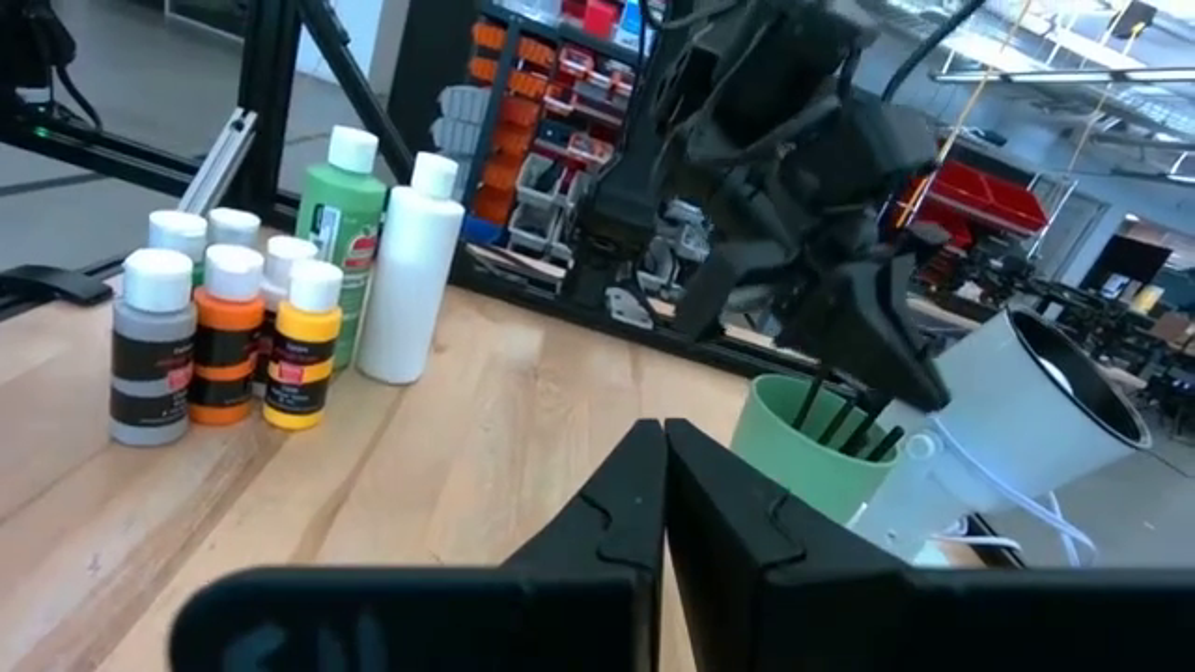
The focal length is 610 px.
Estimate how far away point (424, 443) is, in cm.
39.6
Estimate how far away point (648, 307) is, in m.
0.70
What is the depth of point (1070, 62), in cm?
409.0
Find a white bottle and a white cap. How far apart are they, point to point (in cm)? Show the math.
White bottle: at (421, 232), depth: about 39.8 cm
White cap: at (155, 292), depth: about 28.3 cm
Offset in the image plane: about 10.3 cm
Depth offset = 39.8 - 28.3 = 11.5 cm
Distance = sqrt(offset in the image plane^2 + depth offset^2) = sqrt(10.3^2 + 11.5^2) = 15.4 cm
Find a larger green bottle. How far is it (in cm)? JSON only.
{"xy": [342, 206], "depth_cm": 37.8}
